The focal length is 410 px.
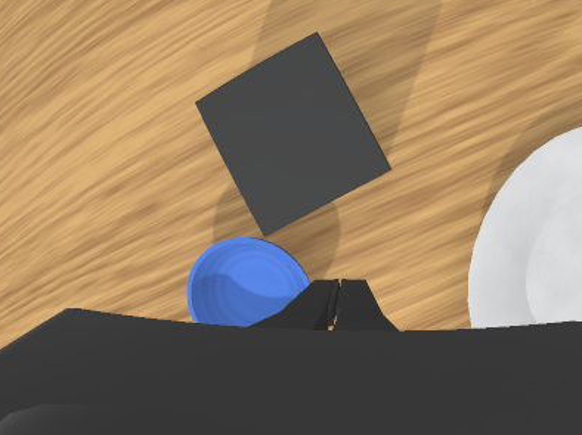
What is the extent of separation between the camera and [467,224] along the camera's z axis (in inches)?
9.33

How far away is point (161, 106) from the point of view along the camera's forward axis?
0.260m

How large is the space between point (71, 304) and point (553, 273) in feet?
1.182

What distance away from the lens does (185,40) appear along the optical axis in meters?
0.251

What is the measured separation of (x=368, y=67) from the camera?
0.766 feet

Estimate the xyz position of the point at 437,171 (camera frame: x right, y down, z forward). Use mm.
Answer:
(89, -28, 235)

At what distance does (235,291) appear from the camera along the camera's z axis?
265 mm

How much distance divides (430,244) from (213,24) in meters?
0.201

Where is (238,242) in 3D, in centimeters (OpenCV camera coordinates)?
(-3.0, 1.4, 23.5)

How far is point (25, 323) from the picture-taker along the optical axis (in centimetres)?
31.4

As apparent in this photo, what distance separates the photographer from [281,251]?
0.232 m

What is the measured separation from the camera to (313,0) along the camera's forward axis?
9.16 inches

